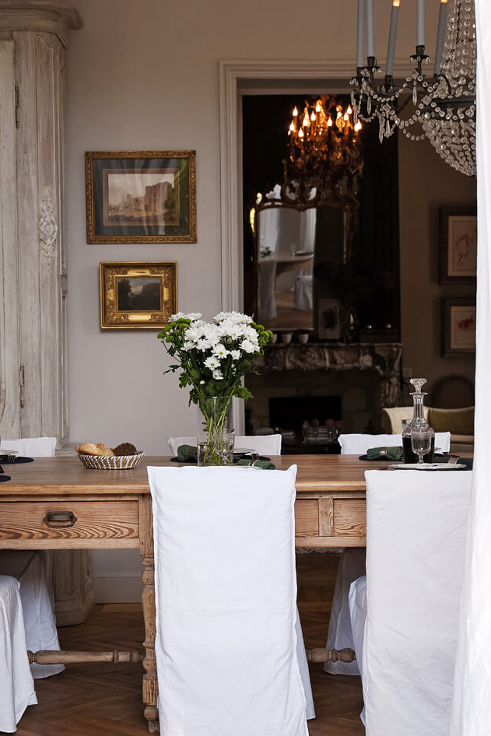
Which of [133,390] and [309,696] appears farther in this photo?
[133,390]

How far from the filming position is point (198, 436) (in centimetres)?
500

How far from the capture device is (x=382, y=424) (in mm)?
8955

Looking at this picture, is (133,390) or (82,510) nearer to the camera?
(82,510)

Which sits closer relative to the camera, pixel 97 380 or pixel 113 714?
pixel 113 714

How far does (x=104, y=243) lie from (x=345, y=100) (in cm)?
464

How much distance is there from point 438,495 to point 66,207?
2.97 meters

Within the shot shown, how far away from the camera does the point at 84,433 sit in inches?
217

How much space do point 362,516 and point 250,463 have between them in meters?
0.43

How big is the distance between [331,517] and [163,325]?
2.32 meters

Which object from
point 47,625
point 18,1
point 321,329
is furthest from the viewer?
point 321,329

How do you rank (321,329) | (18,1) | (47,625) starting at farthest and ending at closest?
(321,329) > (18,1) > (47,625)

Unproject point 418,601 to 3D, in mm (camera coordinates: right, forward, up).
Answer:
(513, 3162, -693)

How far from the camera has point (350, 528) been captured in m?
3.39

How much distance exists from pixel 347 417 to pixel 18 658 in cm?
586

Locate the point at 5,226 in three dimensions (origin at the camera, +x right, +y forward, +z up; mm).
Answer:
(-1131, 5021, 667)

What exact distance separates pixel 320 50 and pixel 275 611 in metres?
3.35

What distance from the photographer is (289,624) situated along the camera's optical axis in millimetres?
3170

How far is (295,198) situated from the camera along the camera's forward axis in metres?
9.58

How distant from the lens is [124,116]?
550 centimetres

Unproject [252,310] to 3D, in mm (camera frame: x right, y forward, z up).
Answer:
(62, 9575, 509)

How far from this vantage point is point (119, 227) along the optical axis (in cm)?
545

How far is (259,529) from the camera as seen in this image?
10.3 feet
